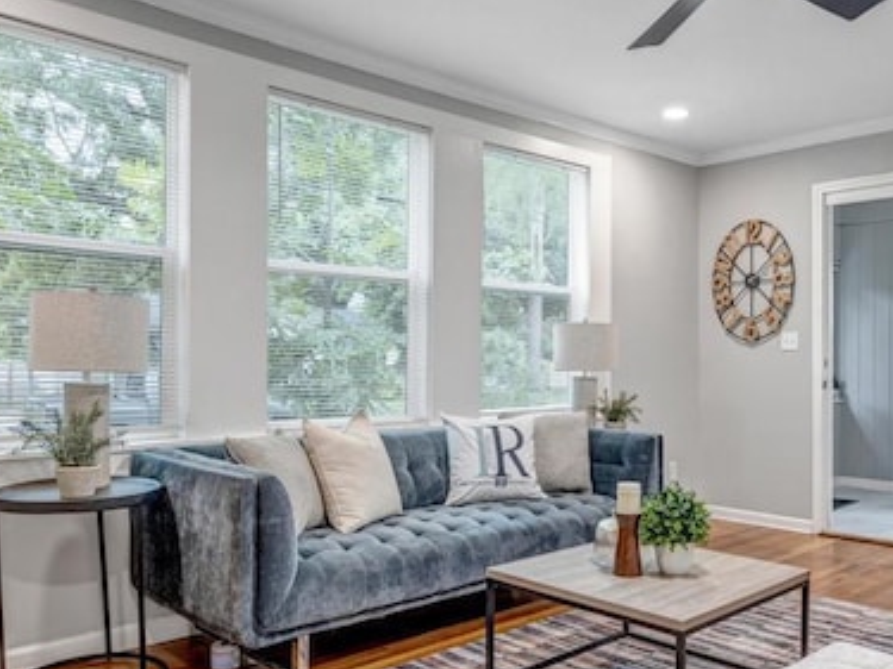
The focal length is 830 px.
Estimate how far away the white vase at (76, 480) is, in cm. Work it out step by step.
Edge pixels: (55, 481), (102, 481)
Actual span ≈ 14.8 cm
Span in pixels = 102 - 55 = 47 px
Distance from the camera = focal length × actual span / span in pixels = 830 × 14.8 / 47 = 261.4 cm
